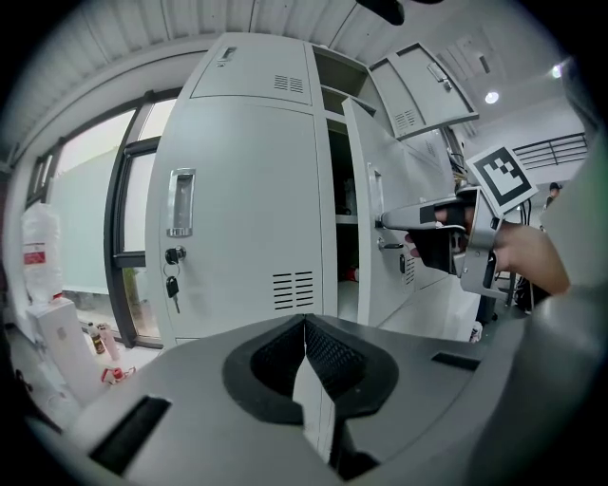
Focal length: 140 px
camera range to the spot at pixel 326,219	24.8 centimetres
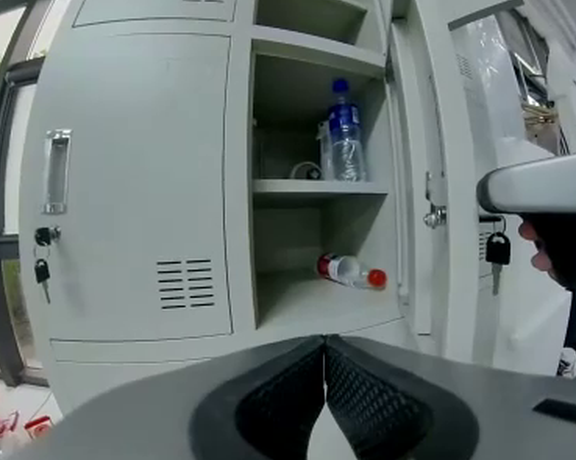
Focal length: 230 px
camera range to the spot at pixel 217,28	28.3 centimetres
